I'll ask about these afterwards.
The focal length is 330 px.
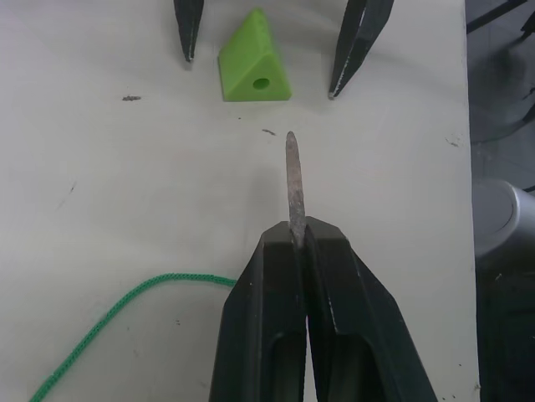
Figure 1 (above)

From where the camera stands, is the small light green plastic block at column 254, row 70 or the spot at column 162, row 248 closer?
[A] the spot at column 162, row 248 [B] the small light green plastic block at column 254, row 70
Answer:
[A] the spot at column 162, row 248
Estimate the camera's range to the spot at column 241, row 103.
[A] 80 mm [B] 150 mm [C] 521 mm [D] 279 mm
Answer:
[B] 150 mm
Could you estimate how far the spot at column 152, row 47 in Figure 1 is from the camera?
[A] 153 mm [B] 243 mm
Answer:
[A] 153 mm
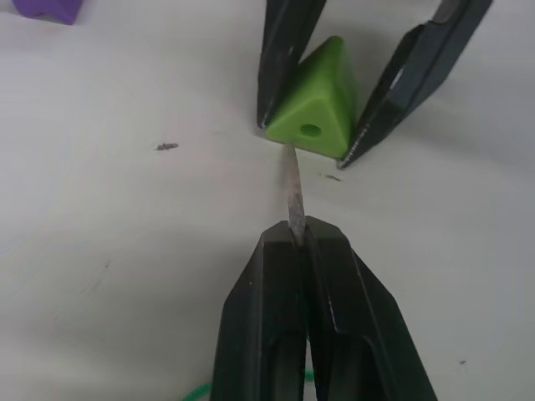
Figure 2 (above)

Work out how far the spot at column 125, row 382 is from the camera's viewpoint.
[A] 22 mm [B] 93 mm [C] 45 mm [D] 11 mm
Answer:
[B] 93 mm
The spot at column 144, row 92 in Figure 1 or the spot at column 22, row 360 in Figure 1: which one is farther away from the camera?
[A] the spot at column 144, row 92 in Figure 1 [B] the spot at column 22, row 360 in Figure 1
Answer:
[A] the spot at column 144, row 92 in Figure 1
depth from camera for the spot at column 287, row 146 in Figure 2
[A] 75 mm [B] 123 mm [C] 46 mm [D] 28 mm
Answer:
[B] 123 mm
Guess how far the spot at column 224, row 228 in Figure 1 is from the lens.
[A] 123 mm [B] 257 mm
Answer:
[A] 123 mm
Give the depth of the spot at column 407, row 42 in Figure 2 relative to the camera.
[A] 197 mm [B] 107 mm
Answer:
[B] 107 mm
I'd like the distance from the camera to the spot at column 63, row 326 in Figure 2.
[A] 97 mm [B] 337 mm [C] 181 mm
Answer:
[A] 97 mm
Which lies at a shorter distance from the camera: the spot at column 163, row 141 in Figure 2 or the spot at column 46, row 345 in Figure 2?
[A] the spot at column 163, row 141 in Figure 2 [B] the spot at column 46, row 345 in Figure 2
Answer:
[B] the spot at column 46, row 345 in Figure 2
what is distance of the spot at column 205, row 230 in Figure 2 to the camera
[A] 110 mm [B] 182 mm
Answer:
[A] 110 mm
